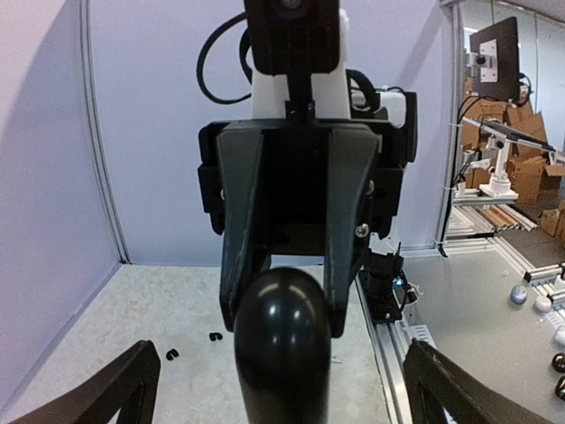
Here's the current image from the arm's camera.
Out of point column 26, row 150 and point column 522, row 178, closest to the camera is point column 26, row 150.
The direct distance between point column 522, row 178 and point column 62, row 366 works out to 432 centimetres.
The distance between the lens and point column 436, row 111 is 71 centimetres.
